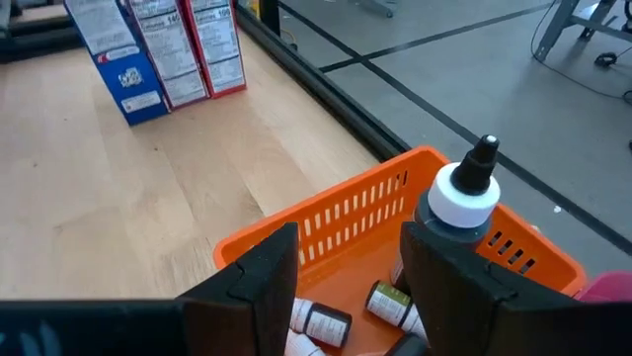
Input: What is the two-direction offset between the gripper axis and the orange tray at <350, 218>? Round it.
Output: The gripper should go 1 centimetre to the right and 4 centimetres down.
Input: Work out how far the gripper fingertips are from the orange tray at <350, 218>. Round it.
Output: It's 10 centimetres.
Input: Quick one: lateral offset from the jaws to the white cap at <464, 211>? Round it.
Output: 5 centimetres to the right, more or less.
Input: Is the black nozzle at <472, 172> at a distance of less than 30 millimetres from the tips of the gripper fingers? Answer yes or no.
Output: No
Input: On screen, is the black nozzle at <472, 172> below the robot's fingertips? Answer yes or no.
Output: No.
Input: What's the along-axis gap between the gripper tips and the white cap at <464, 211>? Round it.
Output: 2 centimetres ahead.
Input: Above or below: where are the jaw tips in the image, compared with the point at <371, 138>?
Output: The jaw tips appear below the point at <371, 138> in the image.
